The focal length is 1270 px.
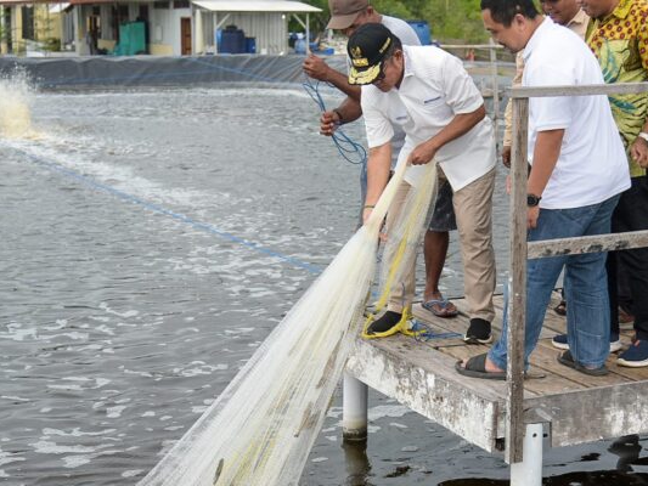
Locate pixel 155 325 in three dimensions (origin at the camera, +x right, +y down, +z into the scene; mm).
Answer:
(-1290, 626, 9749)

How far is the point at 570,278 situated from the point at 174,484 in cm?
184

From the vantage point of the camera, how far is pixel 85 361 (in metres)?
8.75

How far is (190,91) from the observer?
38.4 metres

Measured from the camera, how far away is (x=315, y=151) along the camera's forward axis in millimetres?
22318

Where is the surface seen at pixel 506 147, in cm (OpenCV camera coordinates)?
(89, -47, 622)

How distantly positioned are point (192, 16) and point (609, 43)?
48333mm

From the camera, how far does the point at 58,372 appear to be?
27.8 feet

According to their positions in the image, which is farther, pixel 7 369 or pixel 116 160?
pixel 116 160

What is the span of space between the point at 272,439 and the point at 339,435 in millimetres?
2014

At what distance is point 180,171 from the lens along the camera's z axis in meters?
19.7

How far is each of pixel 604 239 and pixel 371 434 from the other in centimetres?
256

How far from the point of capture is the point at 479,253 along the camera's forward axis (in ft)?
19.4

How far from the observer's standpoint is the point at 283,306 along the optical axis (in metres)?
10.4

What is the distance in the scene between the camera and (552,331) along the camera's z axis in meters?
6.25

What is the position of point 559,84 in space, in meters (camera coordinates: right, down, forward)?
(0.90, -0.61, 4.86)

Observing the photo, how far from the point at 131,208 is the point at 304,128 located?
11.2 metres

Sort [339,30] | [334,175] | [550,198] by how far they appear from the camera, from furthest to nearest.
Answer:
[334,175] > [339,30] > [550,198]

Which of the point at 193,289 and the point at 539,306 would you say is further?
the point at 193,289

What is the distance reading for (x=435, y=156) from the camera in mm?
5910

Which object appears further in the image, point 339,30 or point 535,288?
point 339,30

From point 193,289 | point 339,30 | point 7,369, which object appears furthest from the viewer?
point 193,289

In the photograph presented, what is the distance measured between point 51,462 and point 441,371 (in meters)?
2.47
